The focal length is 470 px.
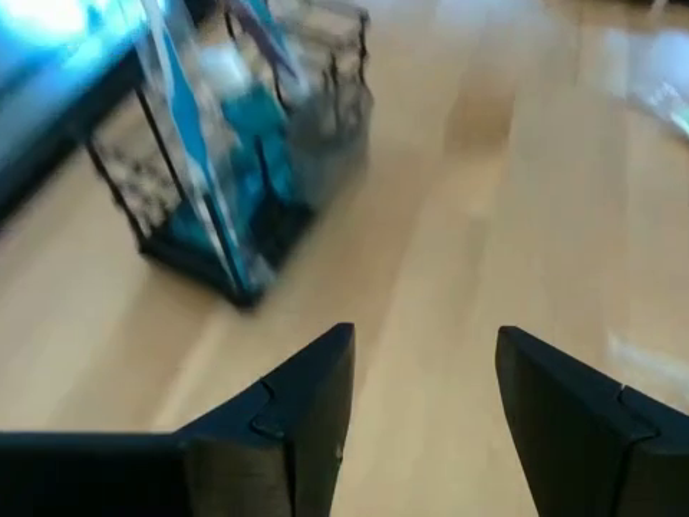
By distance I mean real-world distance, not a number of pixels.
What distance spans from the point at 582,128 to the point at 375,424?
0.287m

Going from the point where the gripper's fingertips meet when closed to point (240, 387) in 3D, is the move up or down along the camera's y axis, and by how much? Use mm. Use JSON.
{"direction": "down", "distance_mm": 47}

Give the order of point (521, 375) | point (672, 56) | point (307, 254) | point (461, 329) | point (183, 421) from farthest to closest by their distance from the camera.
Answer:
point (672, 56), point (307, 254), point (461, 329), point (183, 421), point (521, 375)

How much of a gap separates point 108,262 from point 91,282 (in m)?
0.015

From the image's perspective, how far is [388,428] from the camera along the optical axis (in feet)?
0.767

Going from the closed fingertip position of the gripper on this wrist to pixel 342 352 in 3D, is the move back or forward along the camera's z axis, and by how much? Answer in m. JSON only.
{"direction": "back", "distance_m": 0.020}

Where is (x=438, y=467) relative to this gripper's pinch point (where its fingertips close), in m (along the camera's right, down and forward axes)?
(0.027, 0.082, 0.115)

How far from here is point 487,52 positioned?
414mm

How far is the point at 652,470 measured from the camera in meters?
0.051

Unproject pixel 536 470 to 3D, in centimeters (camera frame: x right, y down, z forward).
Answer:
(3.5, 3.9, 8.1)

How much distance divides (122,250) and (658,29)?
524 millimetres

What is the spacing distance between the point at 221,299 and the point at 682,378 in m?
0.267

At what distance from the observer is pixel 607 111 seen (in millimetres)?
372

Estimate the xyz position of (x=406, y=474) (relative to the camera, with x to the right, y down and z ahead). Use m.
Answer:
(0.030, 0.105, 0.222)

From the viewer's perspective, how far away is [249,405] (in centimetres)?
6.7

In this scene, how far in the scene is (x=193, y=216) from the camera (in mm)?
268

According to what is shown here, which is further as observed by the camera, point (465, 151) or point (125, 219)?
point (465, 151)

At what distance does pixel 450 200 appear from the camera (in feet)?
1.042

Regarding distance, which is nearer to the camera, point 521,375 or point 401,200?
point 521,375

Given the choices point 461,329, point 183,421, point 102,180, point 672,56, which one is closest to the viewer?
point 183,421

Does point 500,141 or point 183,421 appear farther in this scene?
point 500,141

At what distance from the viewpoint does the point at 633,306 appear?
27.1 centimetres

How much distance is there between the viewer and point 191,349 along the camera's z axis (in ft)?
0.846

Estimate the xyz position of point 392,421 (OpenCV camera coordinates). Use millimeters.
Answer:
(25, 83, 236)

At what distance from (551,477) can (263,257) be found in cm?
20.5

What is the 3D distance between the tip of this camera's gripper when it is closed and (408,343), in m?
0.155

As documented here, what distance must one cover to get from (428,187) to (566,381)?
10.32 inches
